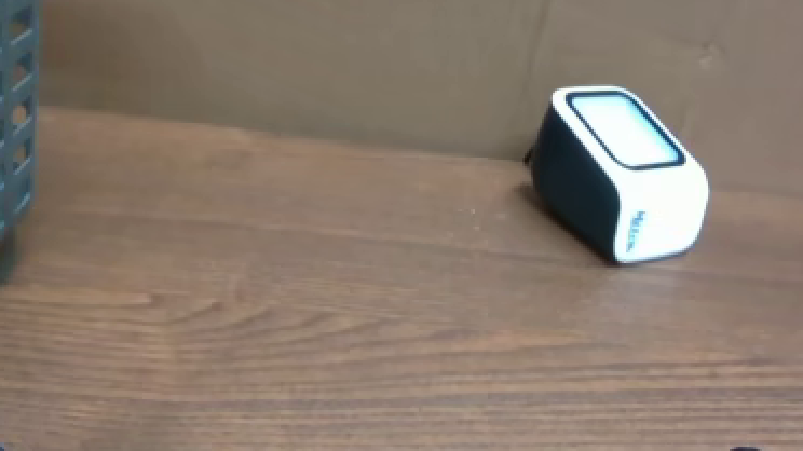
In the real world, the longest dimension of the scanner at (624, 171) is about 15 centimeters.
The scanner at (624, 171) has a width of 10 centimeters.
